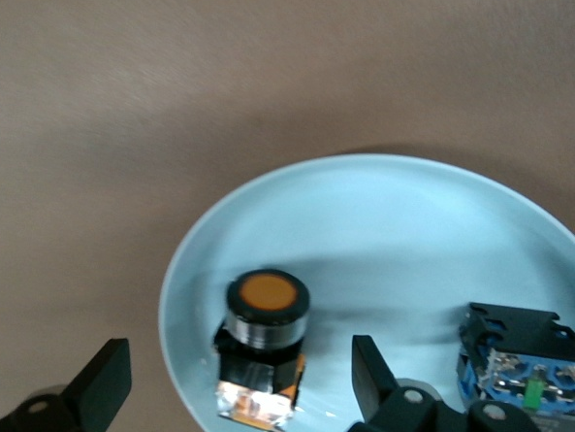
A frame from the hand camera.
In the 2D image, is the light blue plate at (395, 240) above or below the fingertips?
above

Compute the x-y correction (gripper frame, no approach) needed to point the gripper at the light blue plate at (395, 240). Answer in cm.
right: 6.1, up: 4.8

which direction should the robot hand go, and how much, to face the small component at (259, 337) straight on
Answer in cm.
right: 0.7, up: 1.1

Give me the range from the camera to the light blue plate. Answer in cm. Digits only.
15.0

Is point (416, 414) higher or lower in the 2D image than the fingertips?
lower

